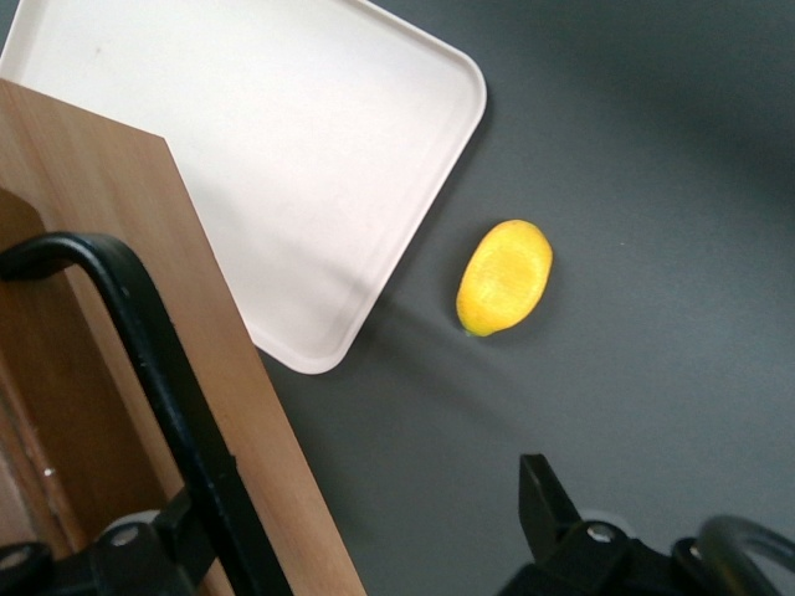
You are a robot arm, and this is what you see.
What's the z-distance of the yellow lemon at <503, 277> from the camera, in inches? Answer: 12.7 in
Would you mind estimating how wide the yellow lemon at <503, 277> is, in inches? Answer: 2.1 in
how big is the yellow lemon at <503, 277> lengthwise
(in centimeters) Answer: 8.6 cm
